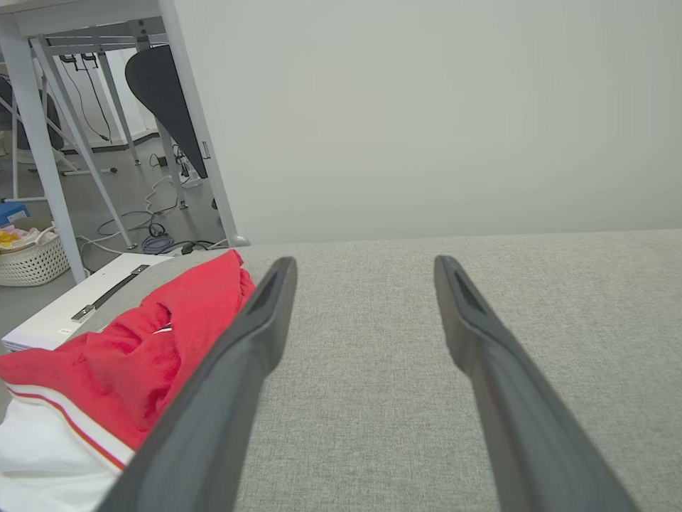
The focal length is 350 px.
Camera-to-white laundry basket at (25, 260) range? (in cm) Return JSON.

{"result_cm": 110.9}

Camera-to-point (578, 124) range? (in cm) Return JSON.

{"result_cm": 57.6}

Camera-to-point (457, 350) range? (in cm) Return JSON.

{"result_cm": 8.7}

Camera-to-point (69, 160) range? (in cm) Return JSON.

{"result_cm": 248.8}

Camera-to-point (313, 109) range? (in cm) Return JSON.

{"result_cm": 61.7}

